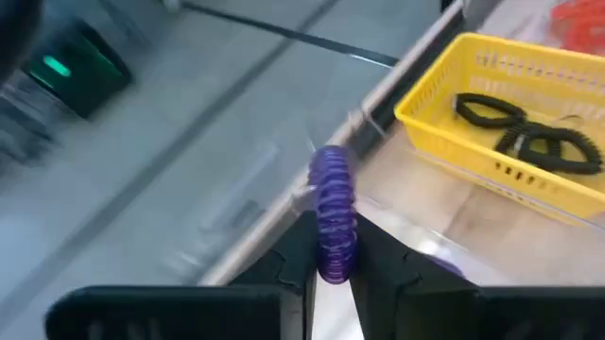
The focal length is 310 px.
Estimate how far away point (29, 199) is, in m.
2.020
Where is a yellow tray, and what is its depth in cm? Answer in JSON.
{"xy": [549, 79], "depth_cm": 24.6}
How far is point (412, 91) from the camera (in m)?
0.252
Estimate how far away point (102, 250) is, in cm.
157.7
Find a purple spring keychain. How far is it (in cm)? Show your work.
Location: (331, 178)
Edge pixels: (328, 146), (339, 284)
Size in pixels = √((339 - 328)² + (284 - 146)²) = 138 px
Actual size ≈ 4.2 cm
Distance from the camera = focal length · actual size / size in pixels = 310 · 4.2 / 138 = 9.4 cm
